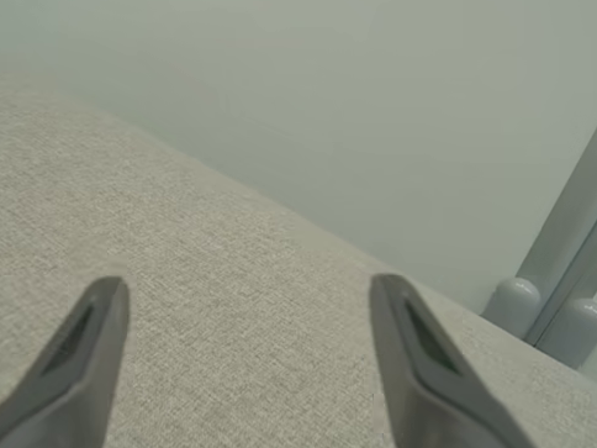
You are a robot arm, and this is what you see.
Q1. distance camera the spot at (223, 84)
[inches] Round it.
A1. 26 inches

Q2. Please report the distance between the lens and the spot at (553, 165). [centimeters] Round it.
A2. 53 centimeters

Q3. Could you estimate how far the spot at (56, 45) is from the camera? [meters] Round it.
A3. 0.78 meters

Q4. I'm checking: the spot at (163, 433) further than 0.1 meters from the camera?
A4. yep

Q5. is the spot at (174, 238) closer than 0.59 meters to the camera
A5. yep

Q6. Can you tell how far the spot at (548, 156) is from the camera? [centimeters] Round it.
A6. 53 centimeters

